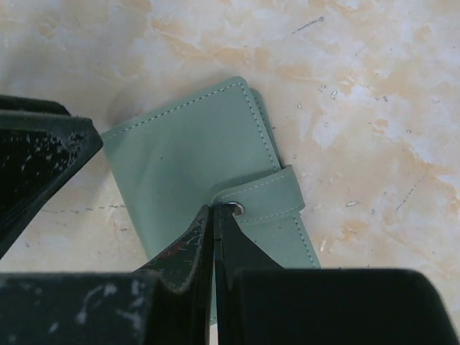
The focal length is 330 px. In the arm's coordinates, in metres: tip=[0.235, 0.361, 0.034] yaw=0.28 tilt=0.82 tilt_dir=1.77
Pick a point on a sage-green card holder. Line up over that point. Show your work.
Sage-green card holder: pixel (192, 154)
Going straight down, the gripper lands at: (213, 203)
Offset right in the image ≈ -0.010 m
Offset up in the image ≈ 0.026 m
Image right, in the arm's axes = (cos(yaw), sin(yaw)) = (cos(0.28), sin(0.28)) = (0.961, 0.276)
Image up, in the arm's axes = (-sin(yaw), cos(yaw)) = (-0.276, 0.961)
Move = offset right × image right + offset up × image up = -0.010 × (0.961, 0.276) + 0.026 × (-0.276, 0.961) = (-0.017, 0.022) m
New position = tip + move = (0.235, 0.361) + (-0.017, 0.022) = (0.218, 0.383) m
Length of the move = √((-0.017)² + 0.022²) = 0.028 m
Lined up before moving (within 0.02 m)? 0.028 ≥ 0.02, so no
